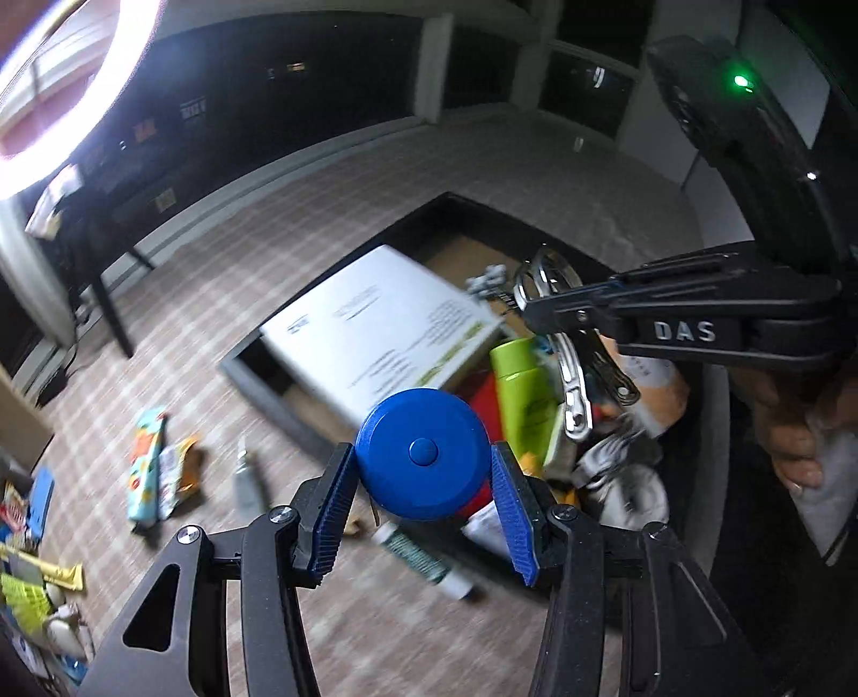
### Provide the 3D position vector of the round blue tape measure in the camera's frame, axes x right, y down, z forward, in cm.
(0.1, 3.2, 10.7)

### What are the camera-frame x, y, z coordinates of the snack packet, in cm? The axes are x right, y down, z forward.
(-18.1, 8.5, 18.5)

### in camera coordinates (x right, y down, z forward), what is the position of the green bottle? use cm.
(6.1, 1.6, 18.9)

